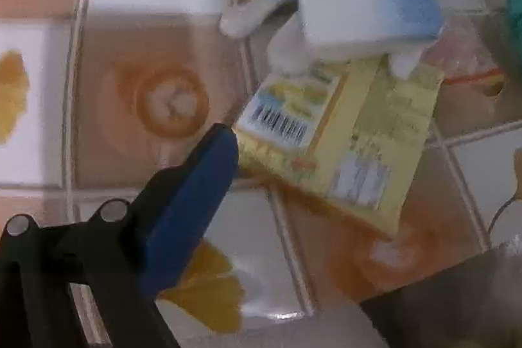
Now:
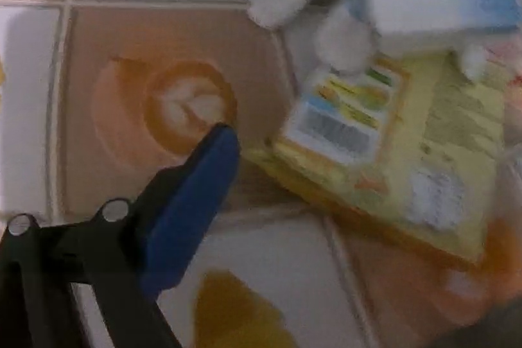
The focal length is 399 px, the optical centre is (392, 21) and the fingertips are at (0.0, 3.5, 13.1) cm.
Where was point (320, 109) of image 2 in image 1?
[269, 105]
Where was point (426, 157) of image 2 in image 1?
[355, 145]
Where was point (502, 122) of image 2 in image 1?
[430, 117]
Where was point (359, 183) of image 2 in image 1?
[294, 164]
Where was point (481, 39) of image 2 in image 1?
[406, 45]
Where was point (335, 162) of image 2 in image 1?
[277, 147]
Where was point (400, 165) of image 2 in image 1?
[331, 151]
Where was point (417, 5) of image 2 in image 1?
[344, 19]
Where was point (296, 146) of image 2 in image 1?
[247, 134]
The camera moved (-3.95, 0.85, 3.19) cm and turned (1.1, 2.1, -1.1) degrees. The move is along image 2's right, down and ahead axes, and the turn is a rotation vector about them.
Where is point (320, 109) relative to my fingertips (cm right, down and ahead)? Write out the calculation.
Match in image 1: (269, 105)
Lens distortion: too large to triangulate
Depth by eye ≈ 14.5 cm
Right of the camera = (x − centre x) × depth ÷ focal length = (320 − 392) × 14.5 ÷ 399 = -2.6 cm
Down from the camera = (y − centre y) × depth ÷ focal length = (109 − 21) × 14.5 ÷ 399 = 3.2 cm
Offset = (right, down, depth) − fingertips = (-2.6, 3.2, 14.5) − (0.0, 3.5, 13.1) = (-2.6, -0.3, 1.4) cm
If I closed now, would that point be between the fingertips? maybe
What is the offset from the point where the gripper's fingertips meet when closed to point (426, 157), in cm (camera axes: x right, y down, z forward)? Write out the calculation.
Match in image 1: (355, 145)
Lens distortion: small
Corrected for the turn = (355, 145) rotated by (-1.1, -2.1, 1.1) degrees = (337, 153)
Parallax in x = 337 − 426 = -89 px
Pixels from centre = 337 − 392 = -55 px
Depth = (focal length × move right − pixels from centre × move ahead) ÷ parallax = (399 × (-3.95) − (-55) × 3.19) ÷ (-89) = (-1576.05 − (-175.45)) ÷ (-89) = -1400.6 ÷ (-89) = 15.7 cm
Right of the camera ≈ 1.4 cm
Down from the camera ≈ 5.6 cm
Offset = (right, down, depth) − fingertips = (1.4, 5.6, 15.7) − (0.0, 3.5, 13.1) = (1.4, 2.1, 2.6) cm
If I closed now, would that point be between the fingertips? no
